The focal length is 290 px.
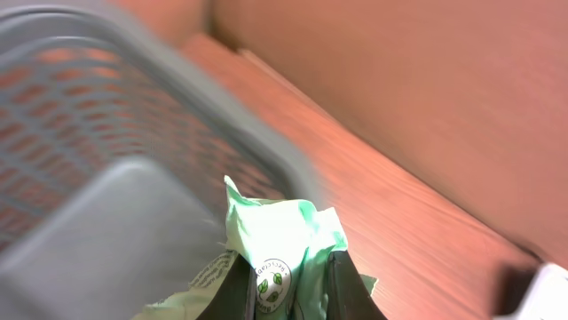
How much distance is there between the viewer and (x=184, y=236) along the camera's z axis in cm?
41.0

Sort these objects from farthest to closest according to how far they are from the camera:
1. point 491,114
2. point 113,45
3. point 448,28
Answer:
point 491,114, point 448,28, point 113,45

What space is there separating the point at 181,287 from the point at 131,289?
0.062m

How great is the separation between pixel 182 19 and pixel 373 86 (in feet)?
1.234

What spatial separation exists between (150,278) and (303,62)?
1.379ft

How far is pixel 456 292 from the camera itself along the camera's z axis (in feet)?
1.656

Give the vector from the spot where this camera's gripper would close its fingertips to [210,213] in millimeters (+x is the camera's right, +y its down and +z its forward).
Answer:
(-109, 44, 331)

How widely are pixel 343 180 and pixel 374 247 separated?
12.8cm

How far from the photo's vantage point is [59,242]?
1.218 feet

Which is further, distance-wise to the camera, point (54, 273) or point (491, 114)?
point (491, 114)

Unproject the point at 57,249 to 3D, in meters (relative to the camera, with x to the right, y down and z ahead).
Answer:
(-0.294, 0.114, 0.368)

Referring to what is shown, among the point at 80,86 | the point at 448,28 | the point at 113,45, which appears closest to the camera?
the point at 113,45

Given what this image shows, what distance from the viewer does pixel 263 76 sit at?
57.5 centimetres

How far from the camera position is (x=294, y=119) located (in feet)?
1.824

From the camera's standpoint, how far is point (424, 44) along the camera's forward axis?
369mm

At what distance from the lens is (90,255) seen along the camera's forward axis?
37.4cm

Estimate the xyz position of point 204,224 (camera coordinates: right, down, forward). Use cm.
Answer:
(-11.8, 9.3, 42.2)

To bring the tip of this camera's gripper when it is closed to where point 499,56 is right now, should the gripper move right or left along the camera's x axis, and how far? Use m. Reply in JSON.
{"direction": "right", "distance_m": 0.248}

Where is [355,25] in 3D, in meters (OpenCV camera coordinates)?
(0.100, -0.192, 0.407)

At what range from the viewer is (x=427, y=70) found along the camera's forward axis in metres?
0.393

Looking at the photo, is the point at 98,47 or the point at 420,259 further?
the point at 420,259

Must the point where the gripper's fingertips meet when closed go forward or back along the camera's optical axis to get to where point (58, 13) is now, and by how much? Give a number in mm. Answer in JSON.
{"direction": "forward", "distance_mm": 111}

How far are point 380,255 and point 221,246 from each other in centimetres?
27.2

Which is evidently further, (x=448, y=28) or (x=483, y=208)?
(x=483, y=208)

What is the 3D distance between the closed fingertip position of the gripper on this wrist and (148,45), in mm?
188

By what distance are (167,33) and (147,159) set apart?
0.260 meters

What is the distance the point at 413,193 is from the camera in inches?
21.94
